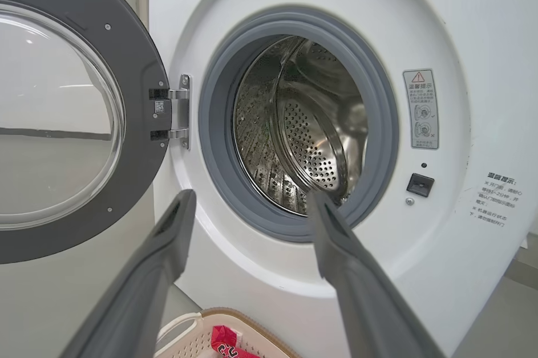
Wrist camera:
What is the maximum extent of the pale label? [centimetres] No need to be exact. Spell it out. Eight centimetres
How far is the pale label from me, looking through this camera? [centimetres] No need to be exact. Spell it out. Twenty-eight centimetres
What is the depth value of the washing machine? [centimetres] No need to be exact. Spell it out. Twenty-four centimetres
